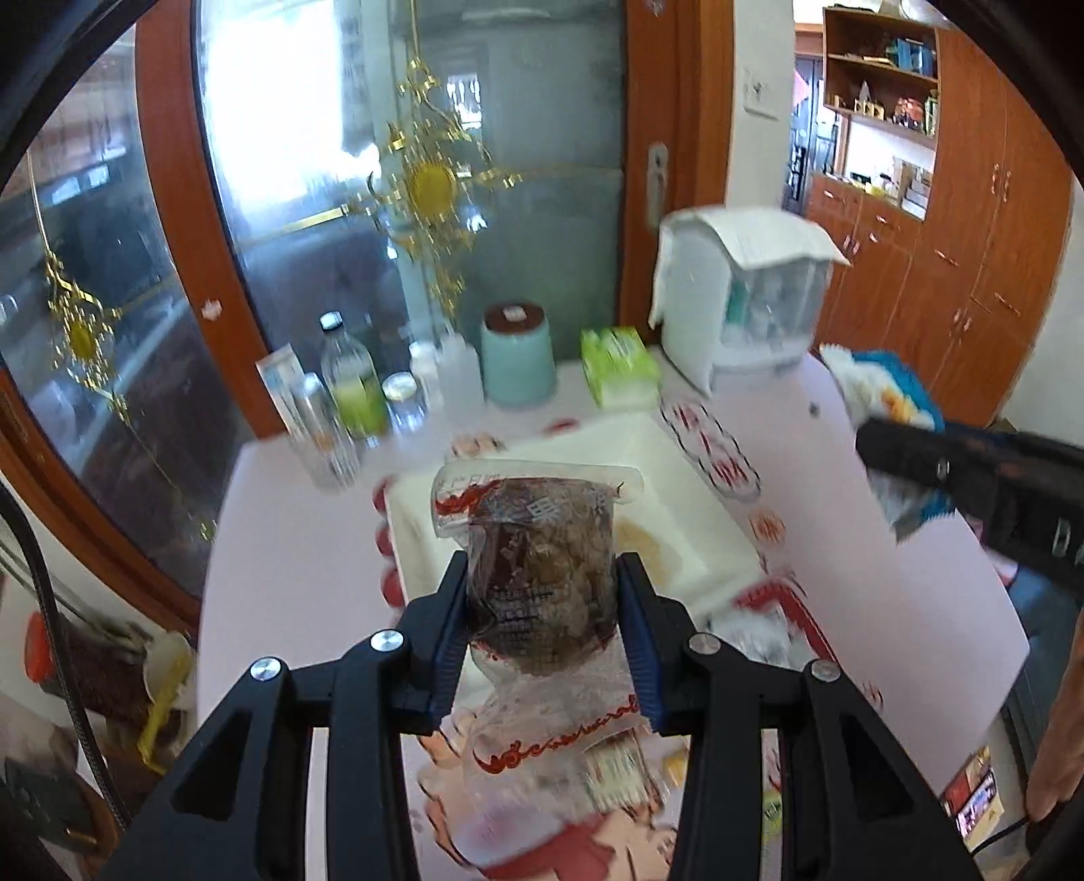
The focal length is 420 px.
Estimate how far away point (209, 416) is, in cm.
119.4
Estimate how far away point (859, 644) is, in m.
0.347
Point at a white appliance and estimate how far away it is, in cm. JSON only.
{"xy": [746, 292], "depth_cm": 51.8}
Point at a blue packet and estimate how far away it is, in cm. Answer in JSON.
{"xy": [888, 400], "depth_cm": 10.4}
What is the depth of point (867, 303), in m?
1.472
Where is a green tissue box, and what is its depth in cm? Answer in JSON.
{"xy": [620, 363], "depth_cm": 59.7}
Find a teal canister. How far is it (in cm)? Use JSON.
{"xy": [519, 353], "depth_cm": 57.3}
